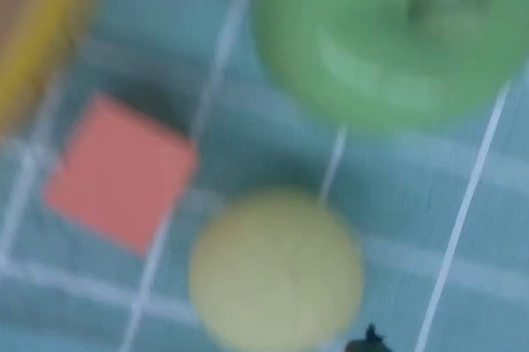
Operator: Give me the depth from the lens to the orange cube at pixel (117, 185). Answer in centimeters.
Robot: 25.0 cm
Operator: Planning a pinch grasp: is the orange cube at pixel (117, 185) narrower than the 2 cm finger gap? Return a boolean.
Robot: false
